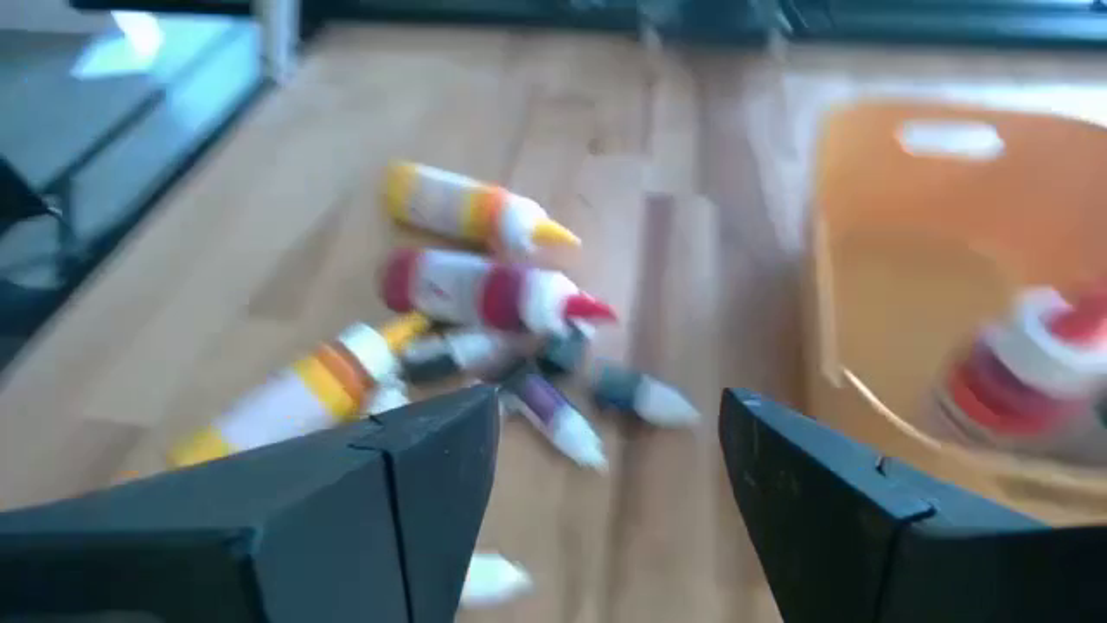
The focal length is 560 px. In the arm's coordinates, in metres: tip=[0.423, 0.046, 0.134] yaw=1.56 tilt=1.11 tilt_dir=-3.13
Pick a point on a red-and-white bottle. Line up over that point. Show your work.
Red-and-white bottle: at (1021, 386)
Where the gripper would land: (608, 615)
Offset right in the image ≈ 0.131 m
Offset up in the image ≈ 0.041 m
Image right, in the arm's axes = (cos(yaw), sin(yaw)) = (cos(1.56), sin(1.56)) = (0.011, 1.000)
Image up, in the arm's axes = (-sin(yaw), cos(yaw)) = (-1.000, 0.011)
Move = offset right × image right + offset up × image up = 0.131 × (0.011, 1.000) + 0.041 × (-1.000, 0.011) = (-0.040, 0.131) m
Goal = tip + move = (0.423, 0.046) + (-0.040, 0.131) = (0.383, 0.177) m
Distance to move = √((-0.040)² + 0.131²) = 0.137 m
Already lined up (within 0.02 m)? 0.137 ≥ 0.02, so no
